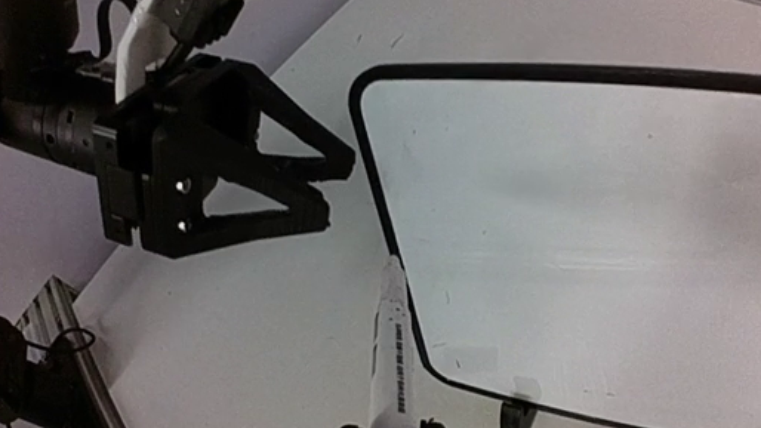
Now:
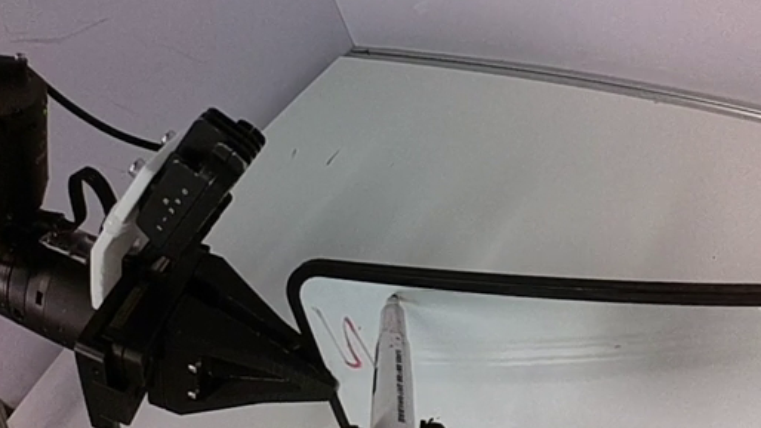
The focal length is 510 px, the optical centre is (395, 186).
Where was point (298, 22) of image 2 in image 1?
out of view
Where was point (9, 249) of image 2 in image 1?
moved
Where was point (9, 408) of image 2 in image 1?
[74, 293]
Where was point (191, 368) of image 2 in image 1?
moved
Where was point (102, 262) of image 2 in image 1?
moved
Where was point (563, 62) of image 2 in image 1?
out of view
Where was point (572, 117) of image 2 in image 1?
[633, 6]
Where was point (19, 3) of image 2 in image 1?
out of view
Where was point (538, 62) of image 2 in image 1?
out of view
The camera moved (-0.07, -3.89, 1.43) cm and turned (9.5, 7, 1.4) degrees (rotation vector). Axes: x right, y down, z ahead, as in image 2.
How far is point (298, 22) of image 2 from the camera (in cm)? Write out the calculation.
In image 1: out of view, so can't triangulate
Depth by eye ~ 73.9 cm
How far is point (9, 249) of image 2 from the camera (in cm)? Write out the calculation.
In image 1: it moved, so can't triangulate
Depth by eye ~ 18.7 cm
